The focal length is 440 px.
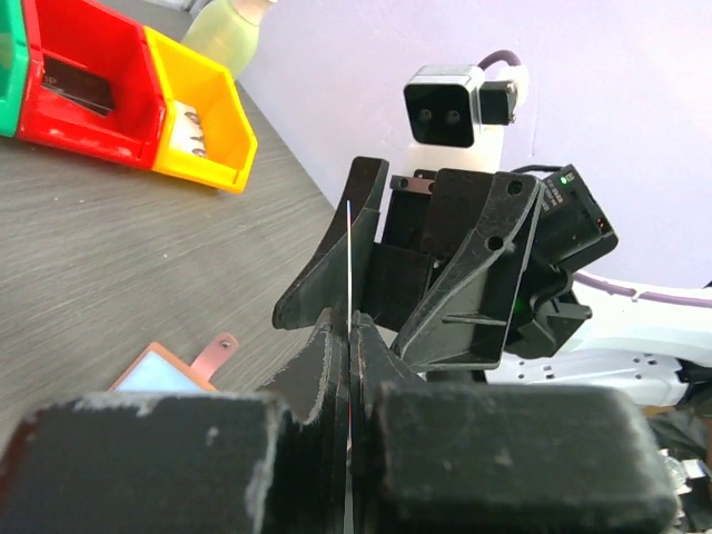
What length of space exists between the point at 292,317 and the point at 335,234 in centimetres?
5.5

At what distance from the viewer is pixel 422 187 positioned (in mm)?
265

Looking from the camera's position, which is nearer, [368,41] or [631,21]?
[631,21]

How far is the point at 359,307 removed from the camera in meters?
0.272

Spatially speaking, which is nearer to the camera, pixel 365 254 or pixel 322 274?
pixel 322 274

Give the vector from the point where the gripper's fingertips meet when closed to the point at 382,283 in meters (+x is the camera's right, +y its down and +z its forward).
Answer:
(0.019, -0.010, 0.117)

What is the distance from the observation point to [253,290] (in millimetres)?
519

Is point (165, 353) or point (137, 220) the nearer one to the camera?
point (165, 353)

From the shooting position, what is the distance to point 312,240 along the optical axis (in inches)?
26.49

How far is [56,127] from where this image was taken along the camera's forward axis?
391 mm

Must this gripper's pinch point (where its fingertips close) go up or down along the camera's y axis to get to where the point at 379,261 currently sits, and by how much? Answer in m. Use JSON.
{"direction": "up", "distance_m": 0.023}

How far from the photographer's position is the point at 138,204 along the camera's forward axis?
463 millimetres

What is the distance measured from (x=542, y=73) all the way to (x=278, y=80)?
44.5 cm

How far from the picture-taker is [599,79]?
60.0cm

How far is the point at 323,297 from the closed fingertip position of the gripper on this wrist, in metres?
0.085

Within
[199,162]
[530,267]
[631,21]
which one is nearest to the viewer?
[530,267]

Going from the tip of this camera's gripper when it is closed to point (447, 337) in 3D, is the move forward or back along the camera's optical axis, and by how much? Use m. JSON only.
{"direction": "forward", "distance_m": 0.052}

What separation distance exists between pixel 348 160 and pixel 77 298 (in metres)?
0.517

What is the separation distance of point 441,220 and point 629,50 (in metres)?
0.526

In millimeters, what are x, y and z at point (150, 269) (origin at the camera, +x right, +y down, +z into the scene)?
(-204, 0, 430)

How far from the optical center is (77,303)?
36.0 cm

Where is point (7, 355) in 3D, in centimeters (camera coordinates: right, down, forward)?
(-24.7, 6.1, 30.5)

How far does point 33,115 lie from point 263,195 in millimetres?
303

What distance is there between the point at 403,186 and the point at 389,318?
0.271 feet

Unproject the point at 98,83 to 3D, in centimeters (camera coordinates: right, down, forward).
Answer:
(-30.5, -21.8, 50.9)

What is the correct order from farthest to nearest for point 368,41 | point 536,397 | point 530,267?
point 368,41 → point 530,267 → point 536,397

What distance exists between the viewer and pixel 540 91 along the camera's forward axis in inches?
24.87
